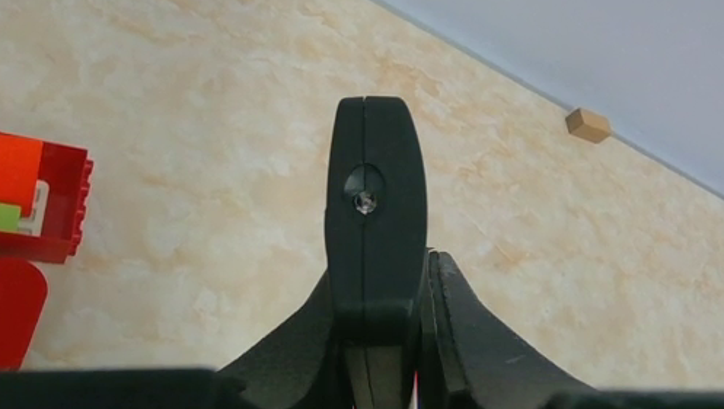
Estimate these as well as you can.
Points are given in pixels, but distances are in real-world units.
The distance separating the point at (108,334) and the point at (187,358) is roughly 49 mm.
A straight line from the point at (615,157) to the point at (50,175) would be 638 mm long.
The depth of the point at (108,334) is 382 mm.
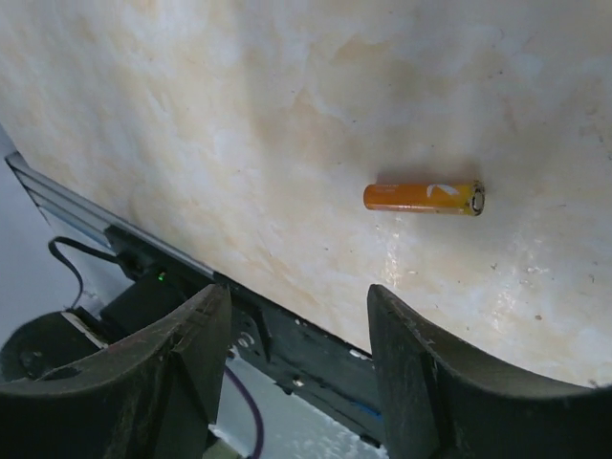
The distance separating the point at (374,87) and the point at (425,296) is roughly 97 mm.
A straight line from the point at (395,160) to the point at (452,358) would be 86 mm long.
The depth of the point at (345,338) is 257 mm.
